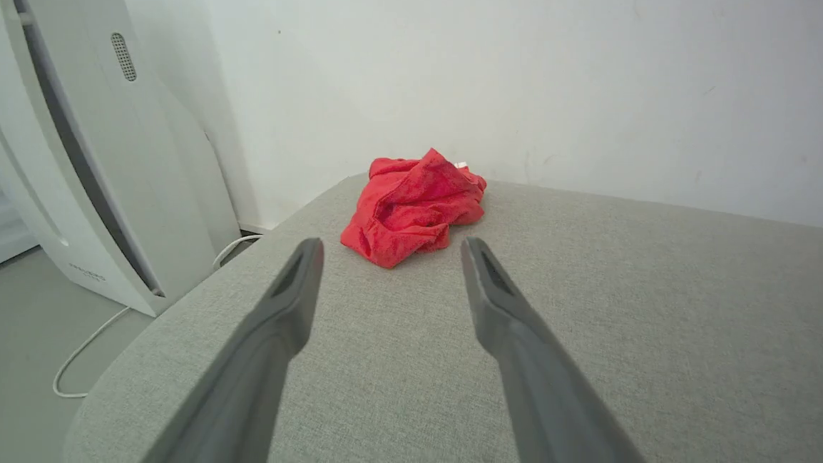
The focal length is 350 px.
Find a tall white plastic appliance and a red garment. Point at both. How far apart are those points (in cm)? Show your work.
Tall white plastic appliance: pixel (98, 151), depth ~ 65.1 cm
Red garment: pixel (421, 196), depth ~ 36.5 cm
Difference across the image ~ 62.3 cm
Depth difference = 65.1 - 36.5 = 28.6 cm
Total distance = sqrt(difference across the image**2 + depth difference**2) = sqrt(62.3**2 + 28.6**2) = 68.6 cm
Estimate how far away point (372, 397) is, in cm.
23.1
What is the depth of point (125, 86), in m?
0.671
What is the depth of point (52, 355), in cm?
77.4
